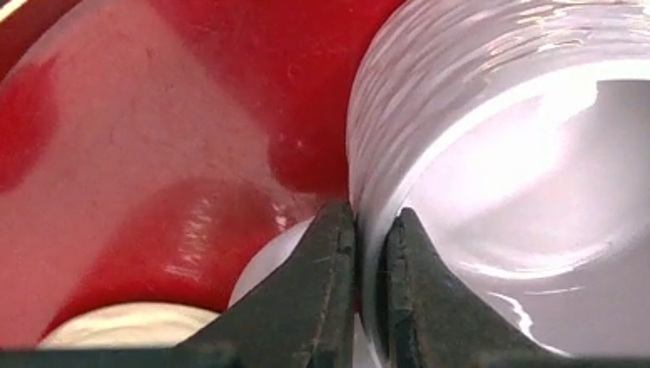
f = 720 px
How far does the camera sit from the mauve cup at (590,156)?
19.2 cm.
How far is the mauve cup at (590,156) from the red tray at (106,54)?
13.6 cm.
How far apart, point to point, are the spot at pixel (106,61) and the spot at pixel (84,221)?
5.6 cm.
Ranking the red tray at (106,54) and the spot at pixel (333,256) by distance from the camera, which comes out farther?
The red tray at (106,54).
